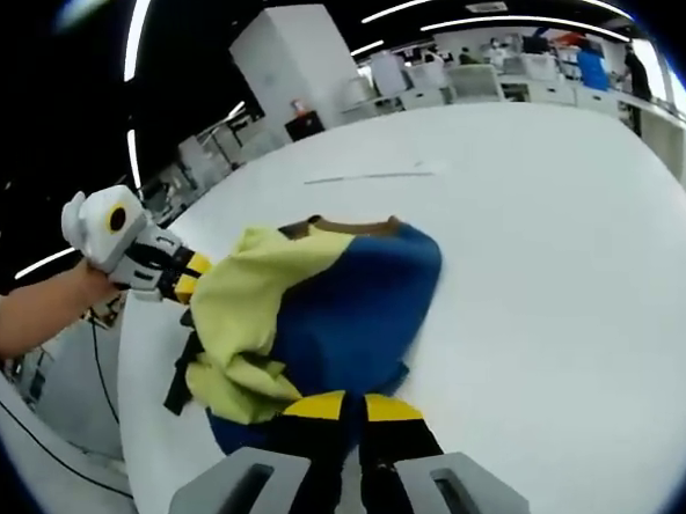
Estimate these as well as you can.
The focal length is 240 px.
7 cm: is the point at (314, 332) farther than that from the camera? yes
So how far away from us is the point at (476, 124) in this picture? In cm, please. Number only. 40.9
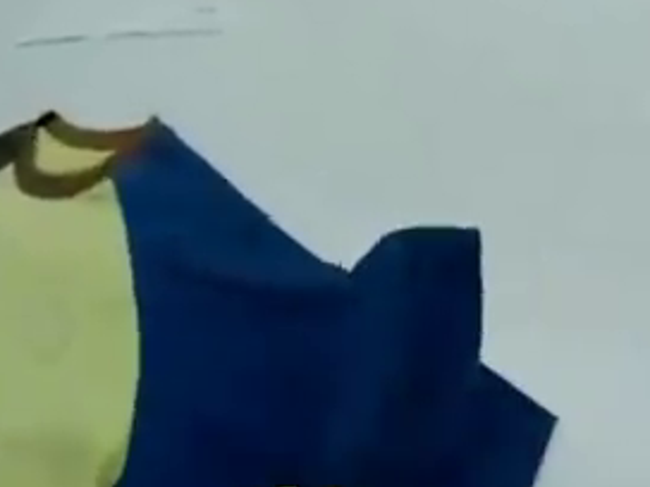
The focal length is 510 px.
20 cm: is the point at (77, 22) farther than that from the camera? yes
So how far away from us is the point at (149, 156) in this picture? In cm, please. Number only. 27.8
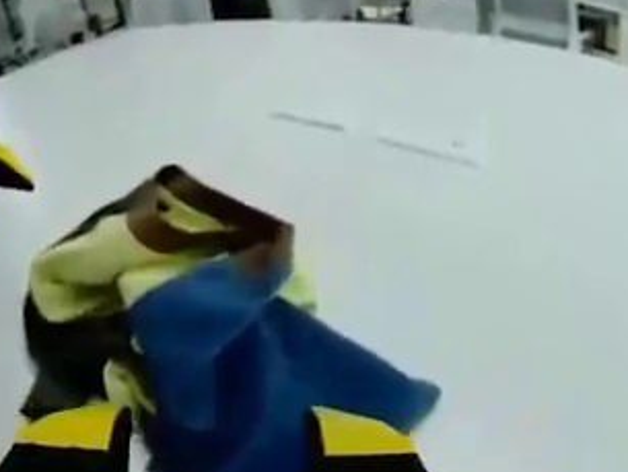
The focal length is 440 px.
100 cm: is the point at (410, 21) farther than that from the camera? yes
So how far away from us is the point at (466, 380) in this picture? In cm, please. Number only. 22.6
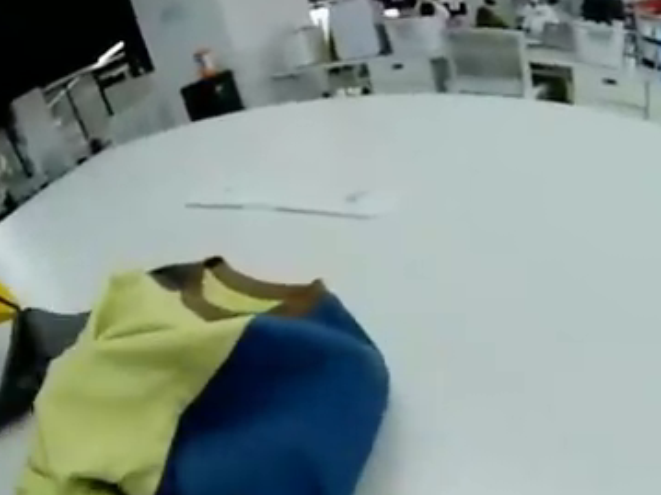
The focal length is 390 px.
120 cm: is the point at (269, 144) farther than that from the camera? no
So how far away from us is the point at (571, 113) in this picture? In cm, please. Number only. 59.1
